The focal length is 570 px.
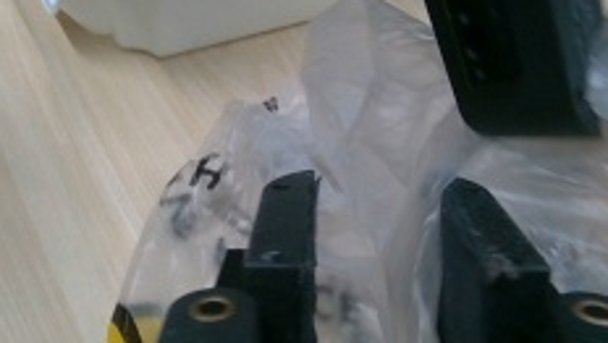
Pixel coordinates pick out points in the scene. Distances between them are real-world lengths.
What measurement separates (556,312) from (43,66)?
29.8cm

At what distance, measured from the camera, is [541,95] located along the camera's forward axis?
97 mm

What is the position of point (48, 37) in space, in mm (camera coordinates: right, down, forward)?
(-142, -74, 319)

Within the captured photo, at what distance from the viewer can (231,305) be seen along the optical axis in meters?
0.07

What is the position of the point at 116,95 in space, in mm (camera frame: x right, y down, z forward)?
(-97, -39, 296)

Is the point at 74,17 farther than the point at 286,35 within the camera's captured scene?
No

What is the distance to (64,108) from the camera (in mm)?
285

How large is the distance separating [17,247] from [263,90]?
0.15 meters

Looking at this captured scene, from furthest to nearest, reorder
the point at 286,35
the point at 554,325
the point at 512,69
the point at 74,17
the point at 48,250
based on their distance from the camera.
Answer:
1. the point at 286,35
2. the point at 74,17
3. the point at 48,250
4. the point at 512,69
5. the point at 554,325

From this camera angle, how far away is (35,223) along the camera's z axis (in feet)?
0.78

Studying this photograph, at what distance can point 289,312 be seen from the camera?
0.238ft

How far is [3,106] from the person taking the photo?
0.28 m

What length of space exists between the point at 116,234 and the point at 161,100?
8.5 cm

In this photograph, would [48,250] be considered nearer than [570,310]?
No

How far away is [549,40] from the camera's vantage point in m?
0.10

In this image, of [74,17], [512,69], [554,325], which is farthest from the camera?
[74,17]

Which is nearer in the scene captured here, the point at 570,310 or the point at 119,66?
the point at 570,310

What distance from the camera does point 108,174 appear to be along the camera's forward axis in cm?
26.2

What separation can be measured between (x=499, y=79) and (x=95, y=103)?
9.19 inches

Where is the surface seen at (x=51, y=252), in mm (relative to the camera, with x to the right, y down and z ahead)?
(-102, 33, 231)

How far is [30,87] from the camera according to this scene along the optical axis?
0.29 m

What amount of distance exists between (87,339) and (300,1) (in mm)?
222

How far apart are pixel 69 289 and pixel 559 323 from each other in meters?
0.20
